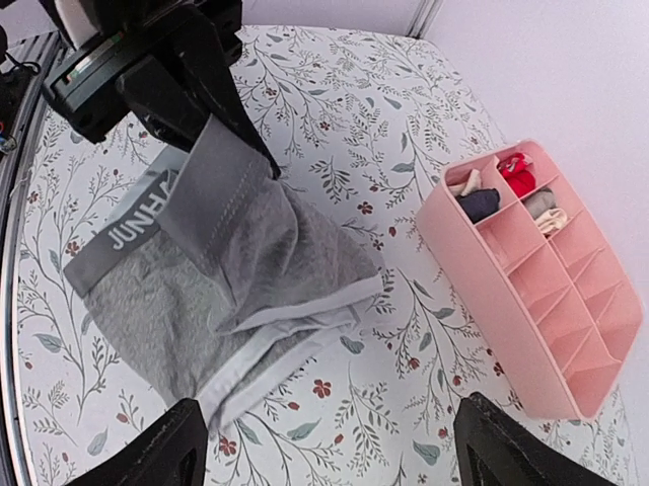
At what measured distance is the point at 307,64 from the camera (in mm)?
484

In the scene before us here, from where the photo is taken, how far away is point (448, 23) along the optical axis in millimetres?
584

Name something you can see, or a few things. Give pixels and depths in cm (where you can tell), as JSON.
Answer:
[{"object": "boxer-briefs", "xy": [167, 305], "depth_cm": 27.0}, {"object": "briefs", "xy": [289, 274]}]

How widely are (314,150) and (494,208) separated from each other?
8.76 inches

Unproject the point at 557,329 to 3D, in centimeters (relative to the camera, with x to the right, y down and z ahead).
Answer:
(28.2, 10.9, 34.7)

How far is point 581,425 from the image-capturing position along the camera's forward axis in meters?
0.318

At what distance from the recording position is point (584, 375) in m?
0.311

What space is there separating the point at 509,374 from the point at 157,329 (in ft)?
1.154

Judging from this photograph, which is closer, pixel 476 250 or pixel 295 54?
pixel 476 250

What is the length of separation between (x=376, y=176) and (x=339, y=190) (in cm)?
5.7

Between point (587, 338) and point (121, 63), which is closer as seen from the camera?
point (121, 63)

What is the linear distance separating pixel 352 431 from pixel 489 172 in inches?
12.64

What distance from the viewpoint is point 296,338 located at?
29.5 centimetres

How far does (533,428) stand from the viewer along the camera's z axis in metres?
0.304

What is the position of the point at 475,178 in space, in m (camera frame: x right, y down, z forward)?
(0.170, -0.070, 0.365)

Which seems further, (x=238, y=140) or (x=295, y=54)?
(x=295, y=54)

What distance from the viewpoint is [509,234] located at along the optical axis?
0.374 metres

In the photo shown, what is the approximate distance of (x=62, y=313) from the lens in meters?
0.246
